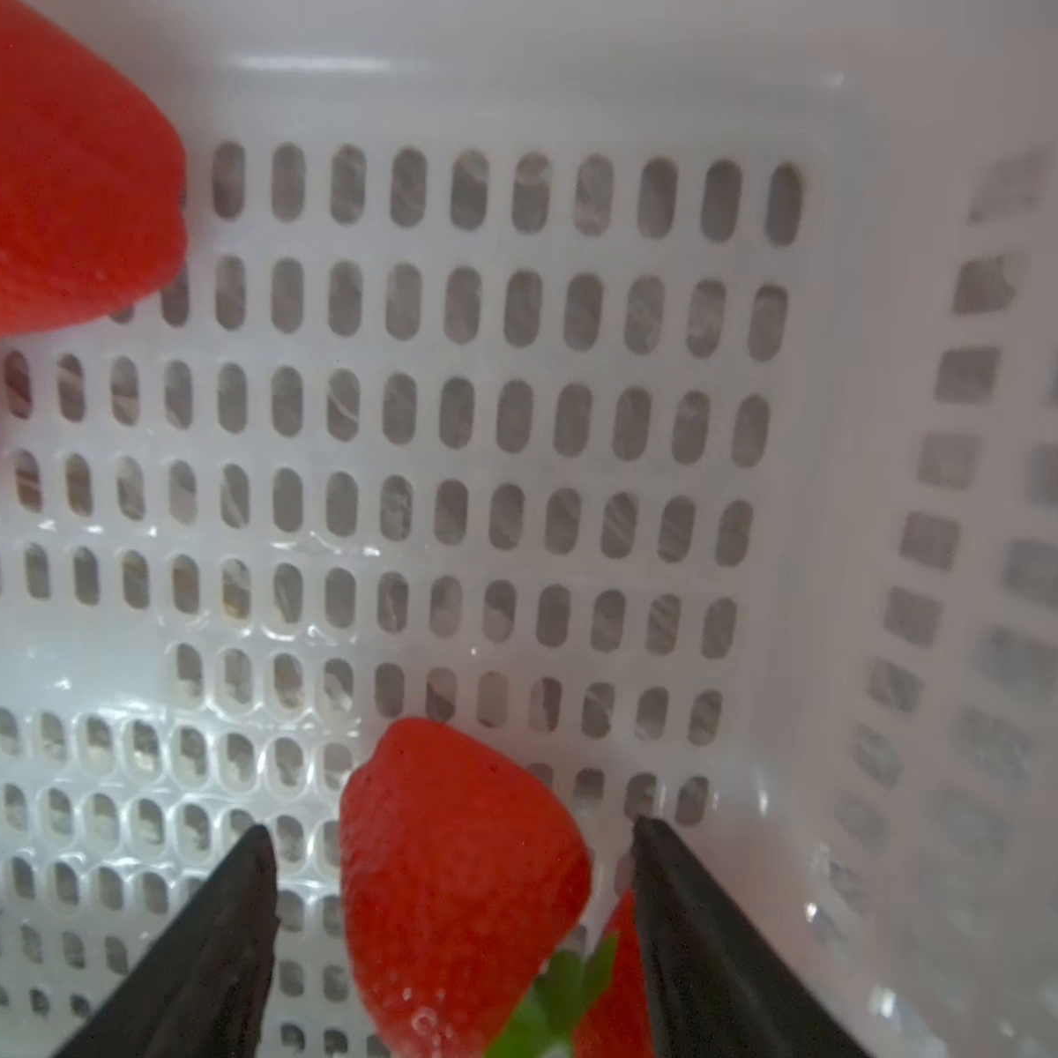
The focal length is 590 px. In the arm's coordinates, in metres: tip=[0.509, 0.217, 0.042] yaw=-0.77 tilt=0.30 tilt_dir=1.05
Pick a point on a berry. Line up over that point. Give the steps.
Berry: pixel (460, 877)
Going straight down, the gripper lands at: (465, 859)
Error right in the image ≈ 0.002 m
Error up in the image ≈ 0.011 m, after correcting for the viewing angle (in raw pixels, the point is below the landing spot)
Image right, in the arm's axes = (cos(yaw), sin(yaw)) = (cos(-0.77), sin(-0.77)) = (0.718, -0.696)
Image up, in the arm's axes = (-sin(yaw), cos(yaw)) = (0.696, 0.718)
Move = error right · image right + error up · image up = 0.002 · (0.718, -0.696) + 0.011 · (0.696, 0.718) = (0.009, 0.007) m
Goal = tip + move = (0.509, 0.217) + (0.009, 0.007) = (0.518, 0.224) m
Distance to move = √(0.009² + 0.007²) = 0.011 m
Lined up to begin with (within 0.02 m)? 0.011 < 0.02, so yes
